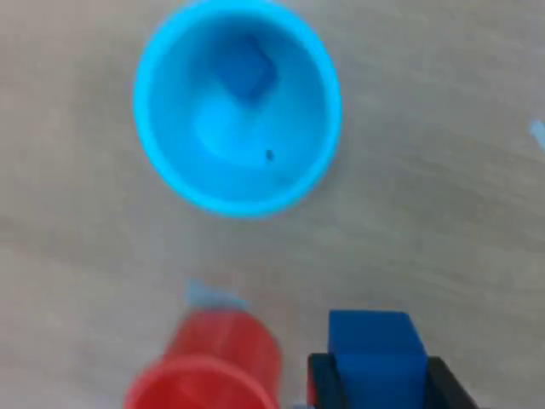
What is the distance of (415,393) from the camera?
14.3cm

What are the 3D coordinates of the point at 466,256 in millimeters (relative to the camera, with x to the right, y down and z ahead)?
(124, 32, 333)

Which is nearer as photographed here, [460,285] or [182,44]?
[182,44]

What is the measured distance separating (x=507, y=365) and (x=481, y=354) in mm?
19

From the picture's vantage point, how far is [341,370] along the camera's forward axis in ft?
0.472

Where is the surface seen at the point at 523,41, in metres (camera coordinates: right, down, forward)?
(0.140, -0.092, 0.292)

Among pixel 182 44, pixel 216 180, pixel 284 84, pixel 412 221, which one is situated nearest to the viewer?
pixel 182 44

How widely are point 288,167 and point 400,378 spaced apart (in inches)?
6.51

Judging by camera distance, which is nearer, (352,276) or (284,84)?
(284,84)

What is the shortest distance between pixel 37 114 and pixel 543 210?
320mm

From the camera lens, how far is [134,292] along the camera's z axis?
36.5 centimetres

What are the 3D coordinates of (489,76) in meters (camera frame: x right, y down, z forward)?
(0.124, -0.074, 0.300)

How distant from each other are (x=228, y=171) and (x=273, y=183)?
4.1cm

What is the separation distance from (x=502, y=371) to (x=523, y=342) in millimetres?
25

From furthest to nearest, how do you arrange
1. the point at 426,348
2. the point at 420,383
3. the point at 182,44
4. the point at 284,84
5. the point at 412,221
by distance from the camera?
the point at 426,348 > the point at 412,221 > the point at 284,84 > the point at 182,44 > the point at 420,383

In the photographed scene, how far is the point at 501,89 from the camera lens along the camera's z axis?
0.988 ft

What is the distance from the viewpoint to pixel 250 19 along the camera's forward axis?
9.95 inches

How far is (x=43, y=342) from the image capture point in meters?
0.385

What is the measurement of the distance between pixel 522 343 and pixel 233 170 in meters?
0.221

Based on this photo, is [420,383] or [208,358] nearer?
[420,383]

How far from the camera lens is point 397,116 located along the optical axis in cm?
31.2

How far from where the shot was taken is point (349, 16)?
0.978ft

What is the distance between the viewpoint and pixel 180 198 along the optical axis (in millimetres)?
342
